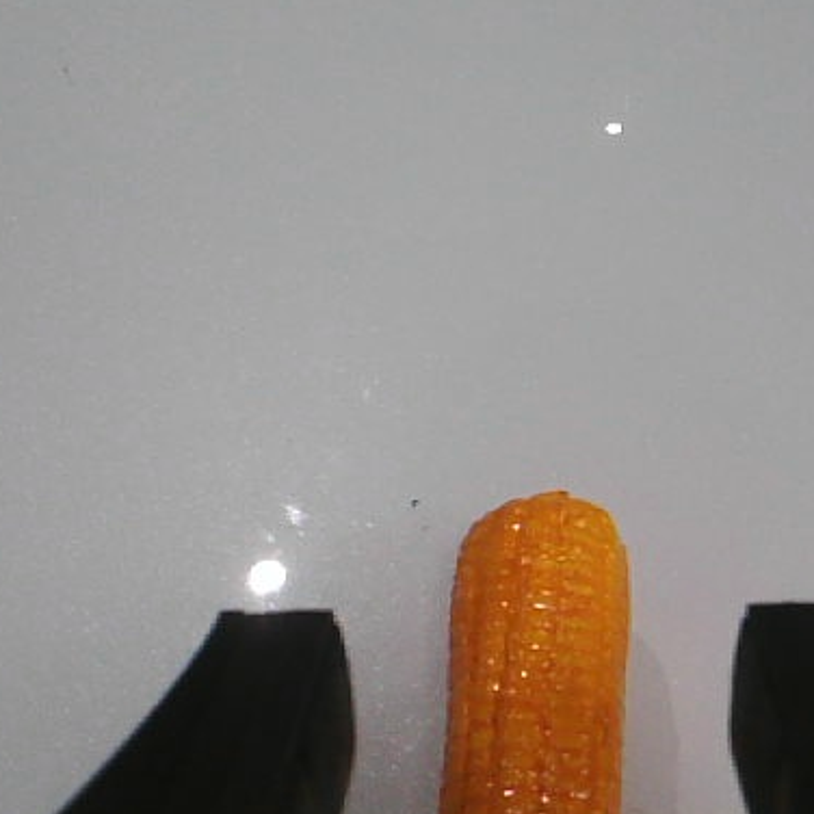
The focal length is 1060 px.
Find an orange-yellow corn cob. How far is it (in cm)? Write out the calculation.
Pixel: (537, 618)
Endpoints: (449, 715), (622, 722)
Span in the image = √((622 - 449)² + (722 - 715)²) = 173 px
Actual span ≈ 3.8 cm
Distance = focal length · actual span / span in the image = 1060 · 3.8 / 173 = 23.3 cm
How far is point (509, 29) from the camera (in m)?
0.473
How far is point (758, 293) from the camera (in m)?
0.371
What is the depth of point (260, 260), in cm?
38.0
